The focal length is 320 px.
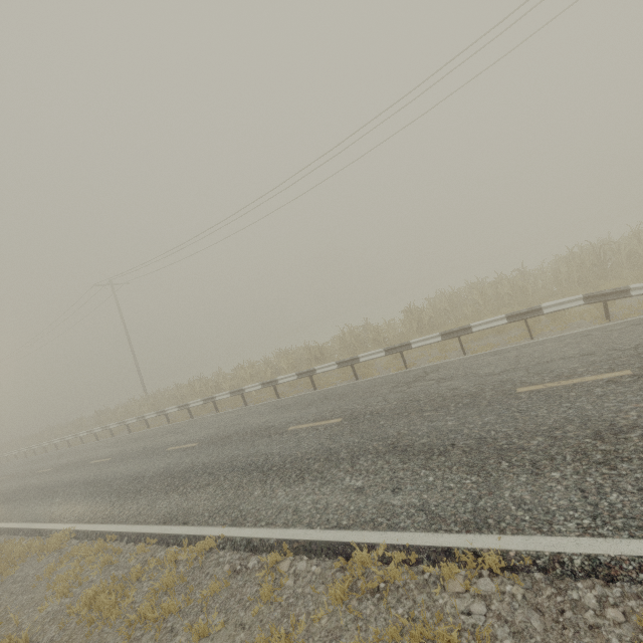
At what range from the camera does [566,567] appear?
10.0 ft

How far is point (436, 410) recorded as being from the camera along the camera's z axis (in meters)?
6.88

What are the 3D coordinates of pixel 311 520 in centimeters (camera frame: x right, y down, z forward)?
(-15, 309, 499)

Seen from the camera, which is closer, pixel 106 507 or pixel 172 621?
pixel 172 621

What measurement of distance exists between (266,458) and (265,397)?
26.7 ft

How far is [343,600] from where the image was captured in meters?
3.68

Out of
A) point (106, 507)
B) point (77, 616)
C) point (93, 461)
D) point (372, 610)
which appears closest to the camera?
point (372, 610)

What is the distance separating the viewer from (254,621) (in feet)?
12.6

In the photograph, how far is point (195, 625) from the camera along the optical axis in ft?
12.7

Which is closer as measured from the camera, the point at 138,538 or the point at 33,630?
the point at 33,630

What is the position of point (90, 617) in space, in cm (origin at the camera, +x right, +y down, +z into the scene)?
(-344, 441, 479)

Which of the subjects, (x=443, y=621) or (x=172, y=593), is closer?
(x=443, y=621)

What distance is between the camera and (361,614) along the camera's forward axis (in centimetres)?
344

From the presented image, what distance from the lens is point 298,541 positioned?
4.71 metres

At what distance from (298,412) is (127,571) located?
5.65 metres

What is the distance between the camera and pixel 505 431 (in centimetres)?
523

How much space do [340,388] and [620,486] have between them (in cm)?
871

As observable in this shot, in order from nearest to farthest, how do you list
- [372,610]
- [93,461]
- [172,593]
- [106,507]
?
[372,610], [172,593], [106,507], [93,461]

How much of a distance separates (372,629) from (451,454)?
2699 millimetres

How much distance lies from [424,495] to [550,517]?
1.51m

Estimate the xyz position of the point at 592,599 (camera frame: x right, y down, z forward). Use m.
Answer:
(2.35, 2.41, 2.79)
